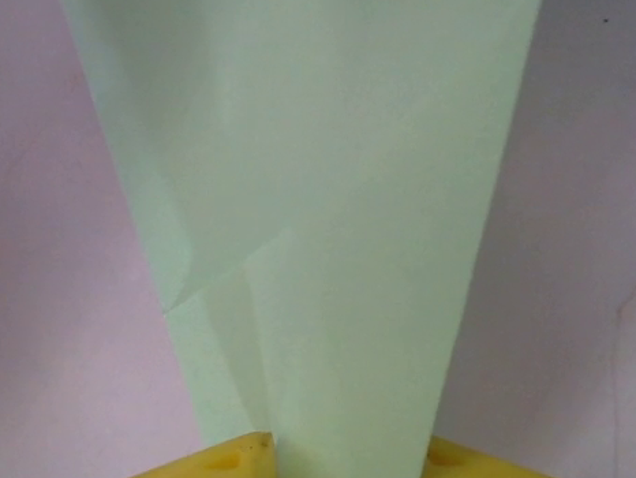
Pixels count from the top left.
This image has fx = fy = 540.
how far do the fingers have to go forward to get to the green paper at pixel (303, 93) 5.1cm
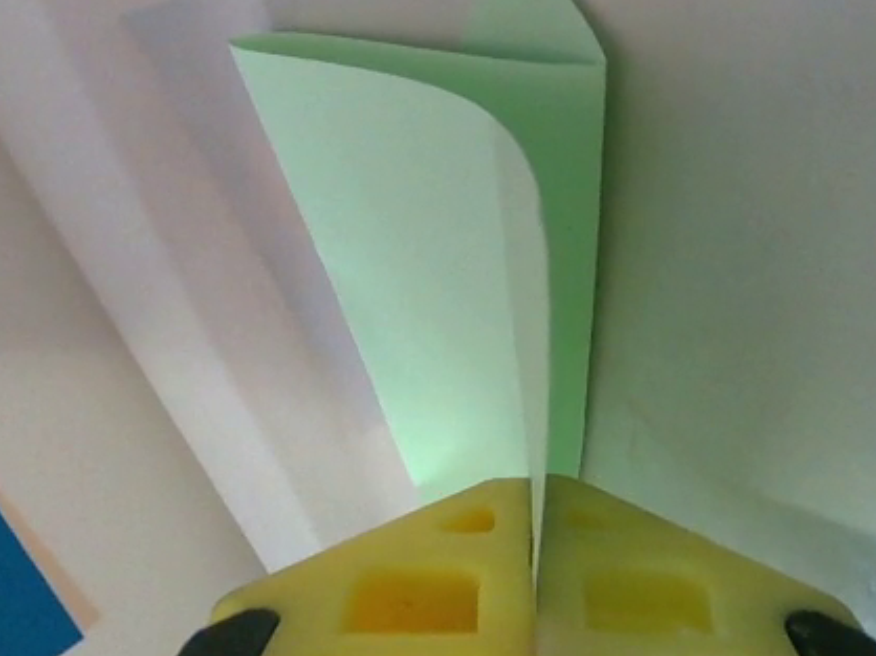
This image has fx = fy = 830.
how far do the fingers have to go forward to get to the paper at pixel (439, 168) 2.5cm
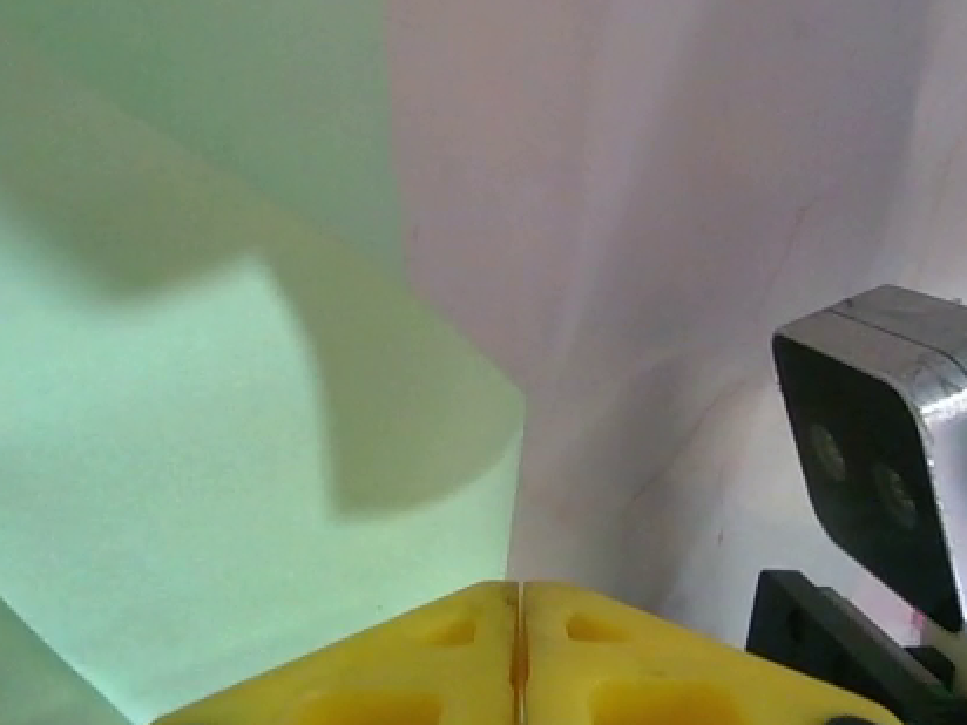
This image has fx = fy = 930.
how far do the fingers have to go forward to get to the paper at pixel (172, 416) 1.1cm
